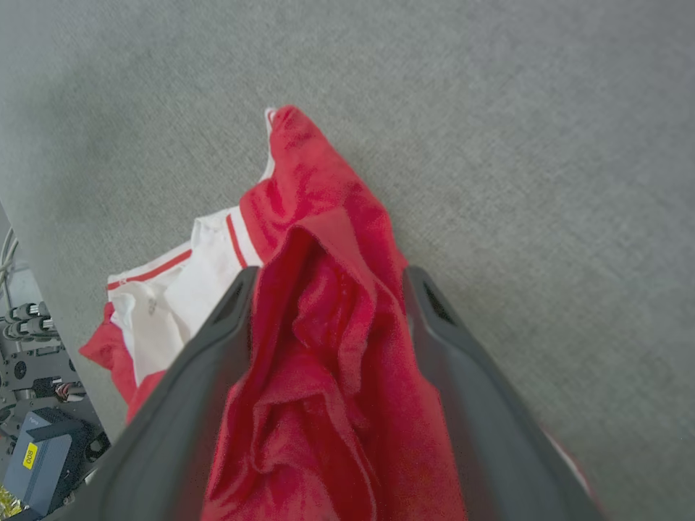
Q: Depth to the spot at (x=548, y=333), please. A rough figure will do.
A: Close to 136 millimeters.
Q: garment visible? Answer yes or no.
A: Yes.
Q: Which one's nearer, the spot at (x=225, y=141) or the spot at (x=575, y=327)?
A: Pretty sure it's the spot at (x=575, y=327).
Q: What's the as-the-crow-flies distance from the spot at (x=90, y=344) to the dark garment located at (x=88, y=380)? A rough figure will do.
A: I can't tell, because I don't see any dark garment.
